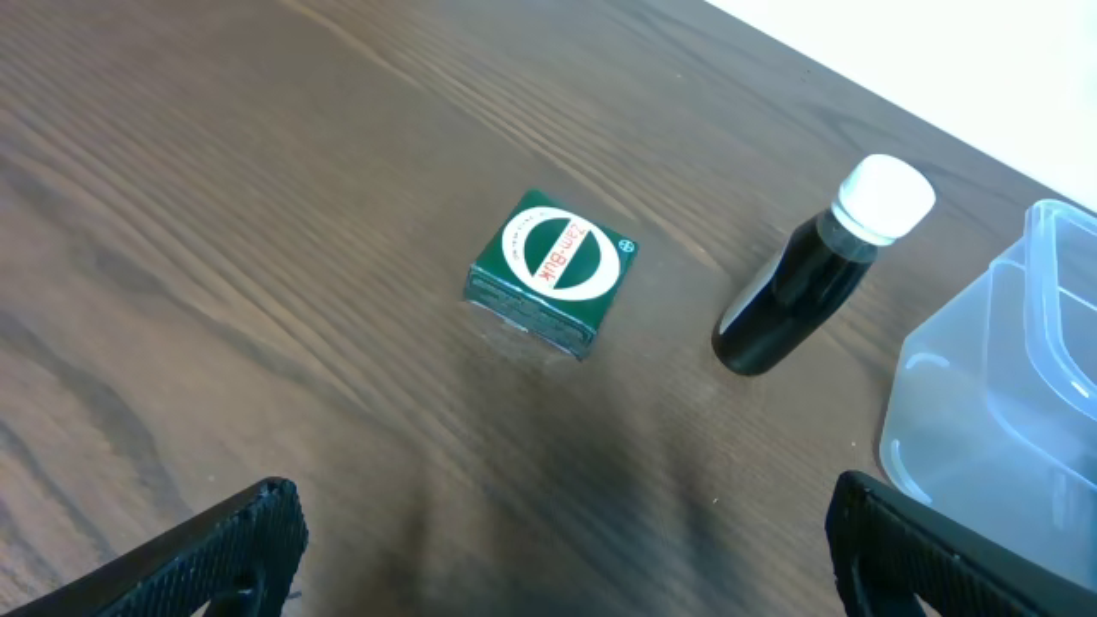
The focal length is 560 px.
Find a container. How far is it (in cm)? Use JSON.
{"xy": [988, 439], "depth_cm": 22.1}
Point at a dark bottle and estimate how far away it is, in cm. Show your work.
Location: (801, 285)
Edges: (727, 365), (911, 167)
Apparent span = sqrt((911 - 727)^2 + (365 - 167)^2) = 270 px
Real span ≈ 11.6 cm
Distance = focal length * real span / apparent span = 560 * 11.6 / 270 = 24.1 cm
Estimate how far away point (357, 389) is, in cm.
22.1
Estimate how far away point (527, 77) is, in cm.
38.5
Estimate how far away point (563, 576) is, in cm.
20.0
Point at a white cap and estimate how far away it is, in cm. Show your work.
Location: (885, 199)
Edges: (854, 233), (910, 168)
Apparent span = sqrt((910 - 854)^2 + (233 - 168)^2) = 86 px
Real span ≈ 3.2 cm
Distance = focal length * real span / apparent span = 560 * 3.2 / 86 = 20.8 cm
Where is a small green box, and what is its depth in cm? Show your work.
Location: (551, 266)
Edges: (492, 240), (611, 301)
Apparent span = sqrt((611 - 492)^2 + (301 - 240)^2) = 134 px
Real span ≈ 6.0 cm
Distance = focal length * real span / apparent span = 560 * 6.0 / 134 = 25.1 cm
